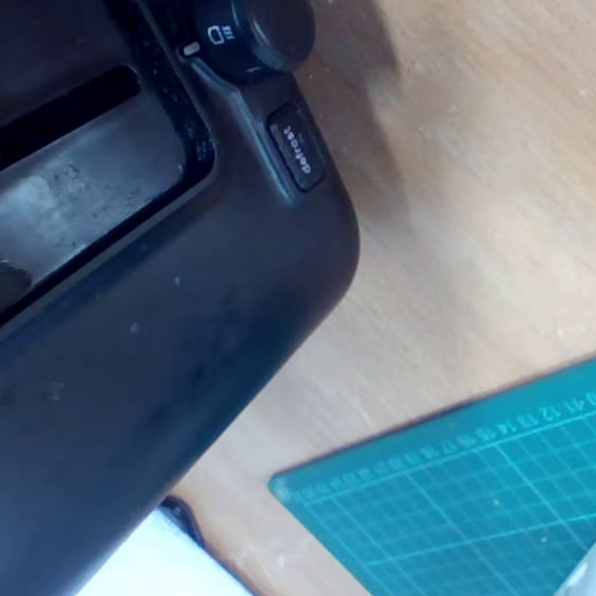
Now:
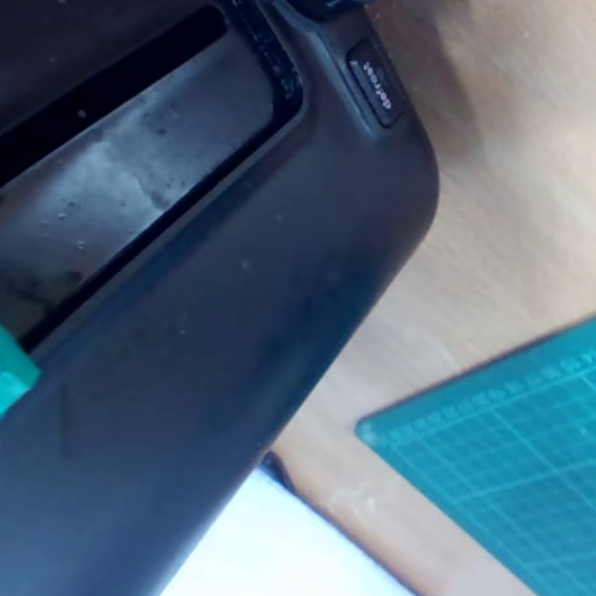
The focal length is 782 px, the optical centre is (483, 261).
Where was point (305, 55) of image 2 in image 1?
[222, 117]
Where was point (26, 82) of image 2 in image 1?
out of view
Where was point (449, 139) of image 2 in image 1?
[375, 201]
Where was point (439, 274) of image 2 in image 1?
[360, 334]
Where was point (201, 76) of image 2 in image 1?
[107, 135]
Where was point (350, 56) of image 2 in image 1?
[271, 119]
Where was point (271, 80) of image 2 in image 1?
[184, 141]
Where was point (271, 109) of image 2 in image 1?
[181, 170]
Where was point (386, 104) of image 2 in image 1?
[306, 168]
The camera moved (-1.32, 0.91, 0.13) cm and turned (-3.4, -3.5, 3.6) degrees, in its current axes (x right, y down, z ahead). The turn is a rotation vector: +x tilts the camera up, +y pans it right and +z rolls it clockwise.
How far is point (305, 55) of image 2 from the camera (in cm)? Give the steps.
Match in image 1: (222, 117)
Lens distortion: small
With the camera's turn undone = (222, 117) rotated by (3.4, 3.5, -3.6) degrees = (261, 87)
Parallax in x = 261 - 305 = -44 px
Pixels from centre = 261 - 483 = -222 px
Depth = (focal length · move right - pixels from centre · move ahead) / parallax = (782 · (-1.32) - (-222) · 0.13) / (-44) = (-1032.24 - (-28.86)) / (-44) = -1003.38 / (-44) = 22.8 cm
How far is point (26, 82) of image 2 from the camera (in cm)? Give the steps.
Match in image 1: out of view, so can't triangulate
Estimated depth ≈ 16.2 cm
